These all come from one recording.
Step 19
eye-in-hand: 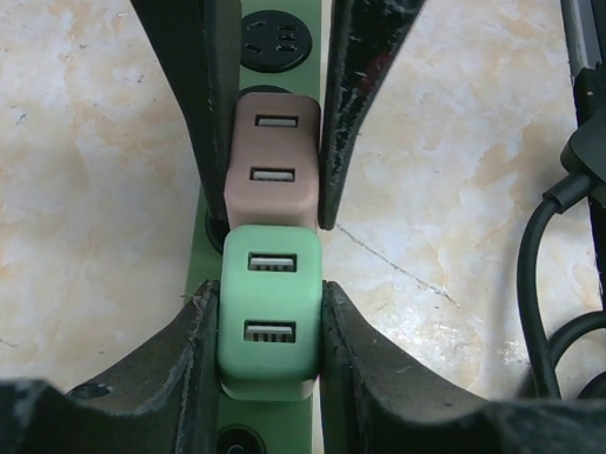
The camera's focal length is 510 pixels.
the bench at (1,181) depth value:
22 centimetres
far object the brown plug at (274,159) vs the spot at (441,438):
the brown plug at (274,159)
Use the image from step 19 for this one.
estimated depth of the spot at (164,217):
22 centimetres
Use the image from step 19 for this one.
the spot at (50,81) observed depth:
25 centimetres
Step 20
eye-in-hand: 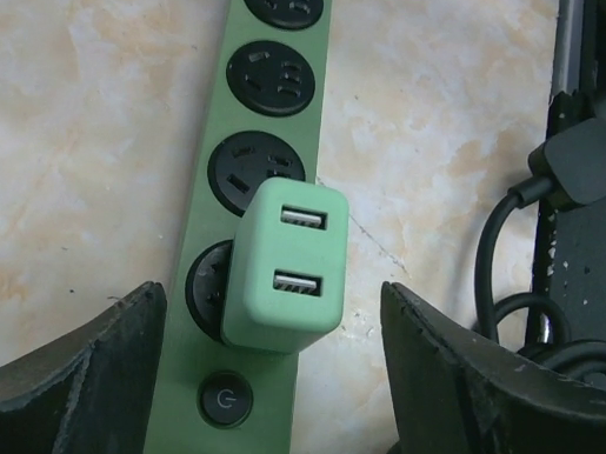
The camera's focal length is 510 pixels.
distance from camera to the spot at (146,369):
13 centimetres
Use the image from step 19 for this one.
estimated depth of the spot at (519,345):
20 centimetres
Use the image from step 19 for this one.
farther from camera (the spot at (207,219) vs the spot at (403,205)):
the spot at (403,205)
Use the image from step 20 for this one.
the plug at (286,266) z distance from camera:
13 centimetres
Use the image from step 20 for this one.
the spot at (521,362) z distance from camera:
9 centimetres
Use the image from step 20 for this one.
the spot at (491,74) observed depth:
29 centimetres
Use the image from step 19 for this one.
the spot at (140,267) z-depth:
21 centimetres
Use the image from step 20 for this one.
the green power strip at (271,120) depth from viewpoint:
20 centimetres
